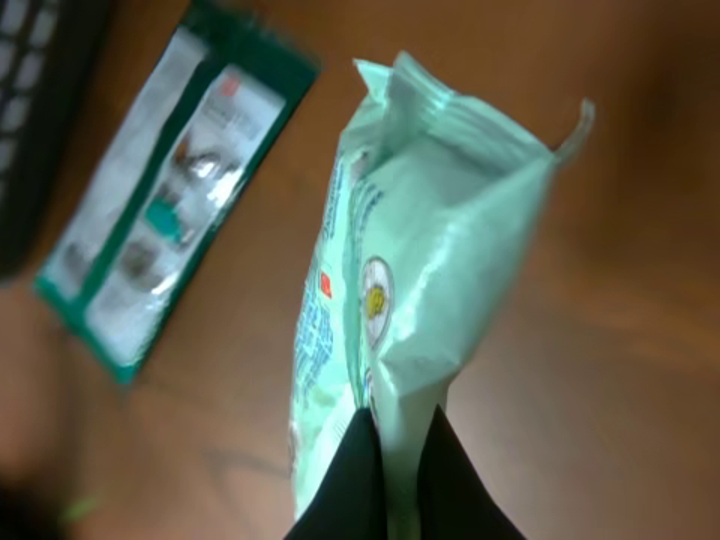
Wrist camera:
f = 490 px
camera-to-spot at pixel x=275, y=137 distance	361mm
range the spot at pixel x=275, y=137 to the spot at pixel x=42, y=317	293mm
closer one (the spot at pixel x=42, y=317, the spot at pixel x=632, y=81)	the spot at pixel x=632, y=81
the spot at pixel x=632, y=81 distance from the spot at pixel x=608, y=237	91mm
